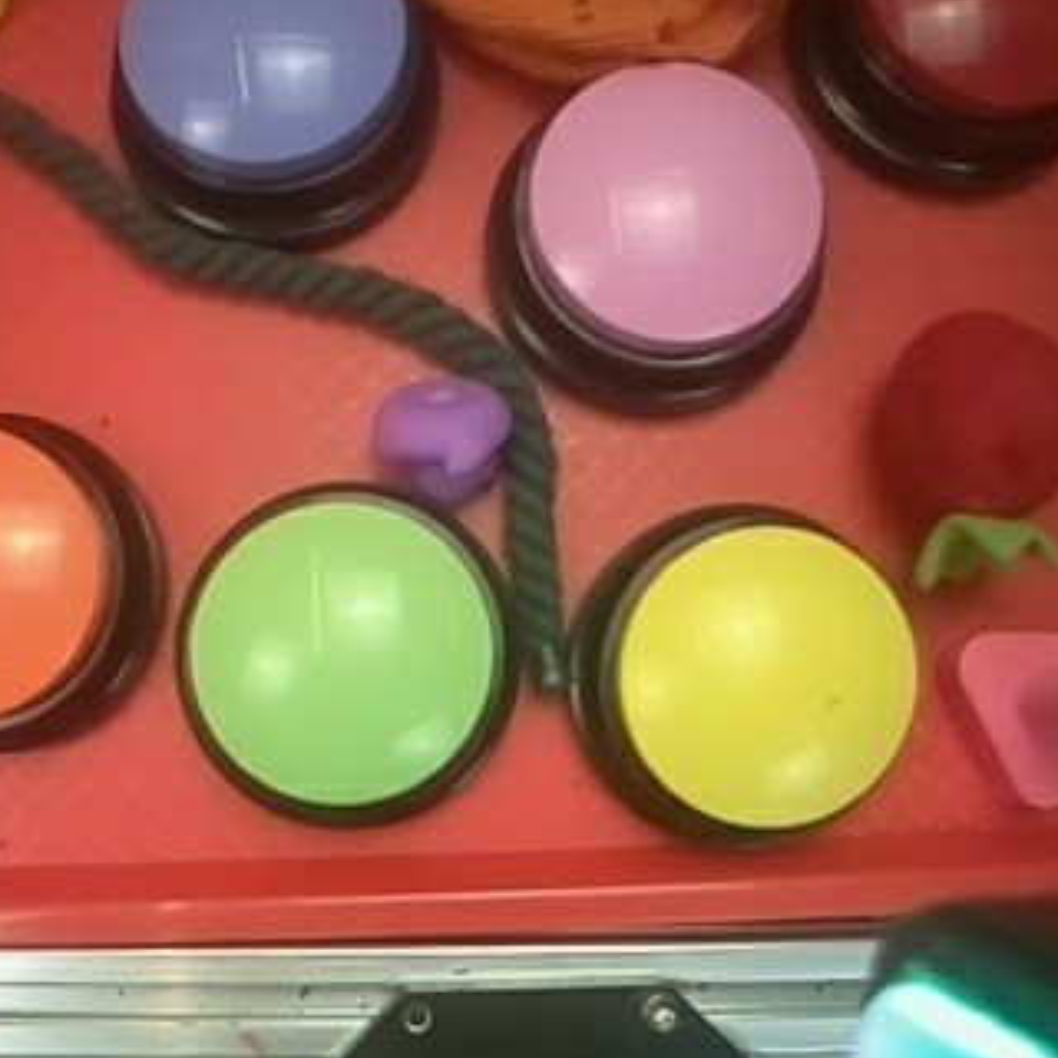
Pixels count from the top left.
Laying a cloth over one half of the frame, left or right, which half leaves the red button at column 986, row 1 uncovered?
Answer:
left
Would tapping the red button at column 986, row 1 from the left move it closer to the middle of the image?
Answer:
no
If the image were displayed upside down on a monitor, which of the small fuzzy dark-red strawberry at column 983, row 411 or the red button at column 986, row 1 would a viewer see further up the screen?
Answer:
the small fuzzy dark-red strawberry
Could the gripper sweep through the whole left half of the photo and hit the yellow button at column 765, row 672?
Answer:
no
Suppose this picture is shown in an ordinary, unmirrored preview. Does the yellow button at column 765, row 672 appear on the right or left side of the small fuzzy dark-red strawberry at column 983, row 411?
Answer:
left
